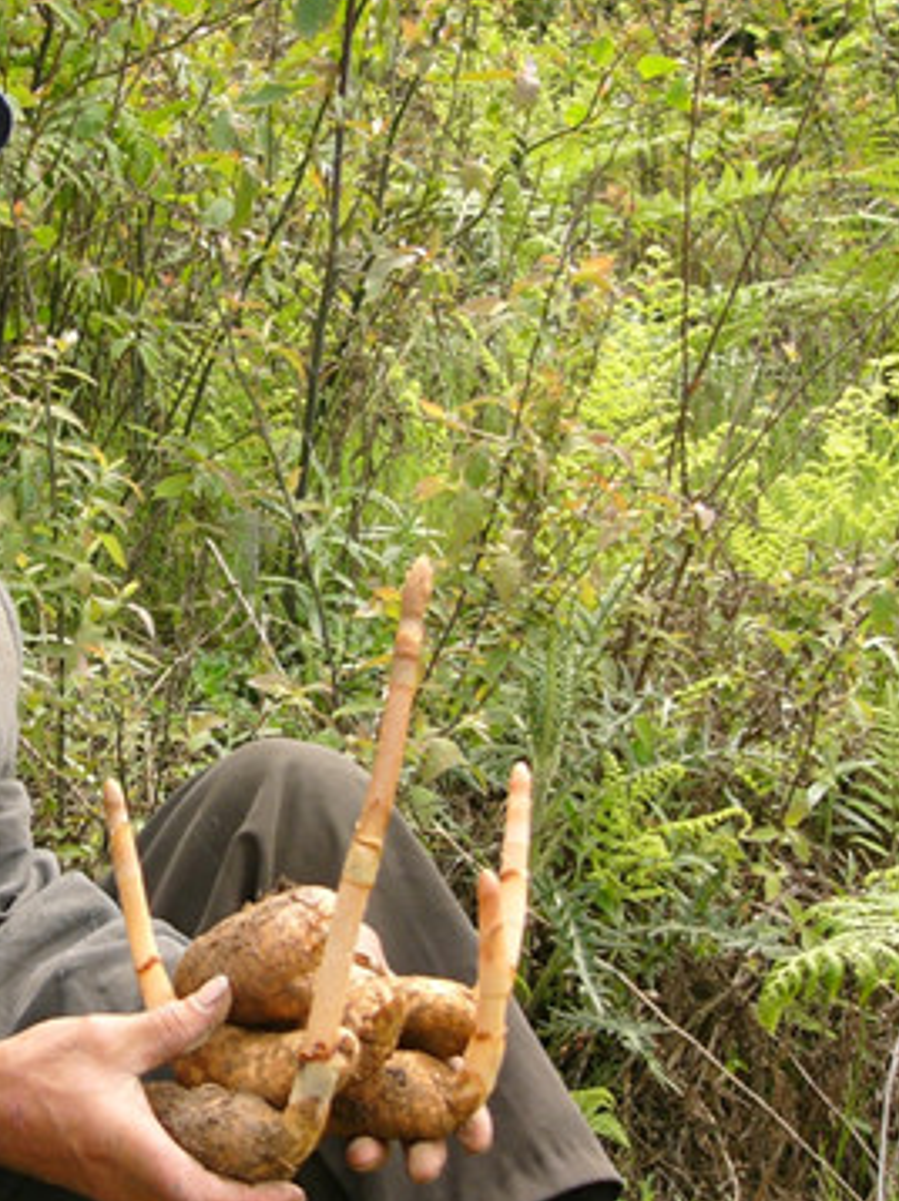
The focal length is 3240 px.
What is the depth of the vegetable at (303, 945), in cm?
144.0
